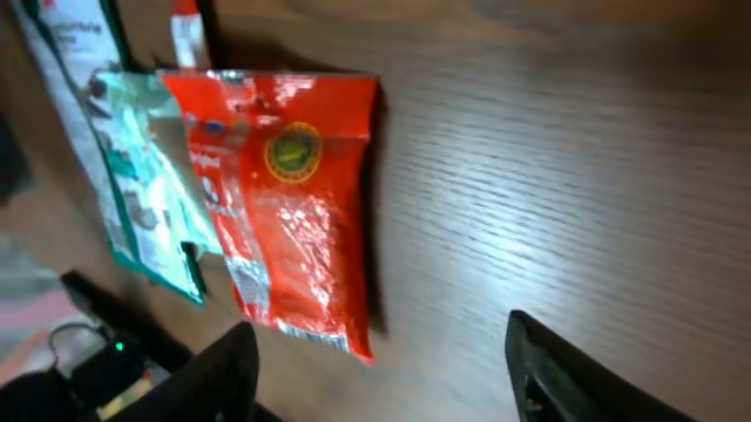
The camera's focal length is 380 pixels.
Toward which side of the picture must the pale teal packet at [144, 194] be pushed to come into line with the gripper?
right
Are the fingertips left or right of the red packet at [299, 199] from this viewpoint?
right
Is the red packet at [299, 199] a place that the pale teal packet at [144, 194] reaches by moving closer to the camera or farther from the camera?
closer
